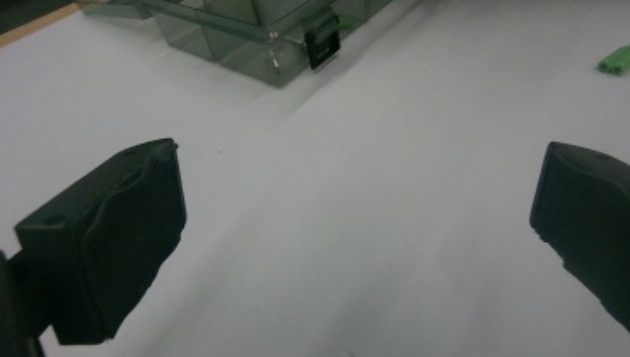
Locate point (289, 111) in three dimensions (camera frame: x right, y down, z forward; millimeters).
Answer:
(-15, -39, 217)

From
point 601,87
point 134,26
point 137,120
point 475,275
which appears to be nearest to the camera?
point 475,275

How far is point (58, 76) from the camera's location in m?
0.29

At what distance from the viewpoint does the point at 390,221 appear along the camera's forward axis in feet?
0.51

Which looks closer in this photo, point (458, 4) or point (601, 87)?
point (601, 87)

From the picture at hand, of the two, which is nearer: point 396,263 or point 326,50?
point 396,263

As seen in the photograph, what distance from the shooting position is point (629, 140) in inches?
6.47

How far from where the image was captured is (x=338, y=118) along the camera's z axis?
0.21m

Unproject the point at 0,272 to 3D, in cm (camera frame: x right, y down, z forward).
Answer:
(-4.8, 1.4, 5.9)

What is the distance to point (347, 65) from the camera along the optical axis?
23.9 cm

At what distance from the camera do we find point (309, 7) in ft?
0.70

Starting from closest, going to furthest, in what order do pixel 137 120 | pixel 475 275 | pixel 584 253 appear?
pixel 584 253
pixel 475 275
pixel 137 120

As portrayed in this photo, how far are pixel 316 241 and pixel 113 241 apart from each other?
95 millimetres

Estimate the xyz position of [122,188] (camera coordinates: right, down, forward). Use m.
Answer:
(-0.036, 0.002, 0.071)

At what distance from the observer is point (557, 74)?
202 millimetres

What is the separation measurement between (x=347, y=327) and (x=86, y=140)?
0.19 m

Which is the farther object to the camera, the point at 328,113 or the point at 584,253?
the point at 328,113

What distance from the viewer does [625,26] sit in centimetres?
22.3

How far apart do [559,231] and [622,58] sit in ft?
0.60

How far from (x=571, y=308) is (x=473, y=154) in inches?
3.00

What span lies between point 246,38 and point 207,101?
0.05 meters

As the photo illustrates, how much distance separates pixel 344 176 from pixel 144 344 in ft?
0.34

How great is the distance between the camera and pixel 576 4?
0.25 metres
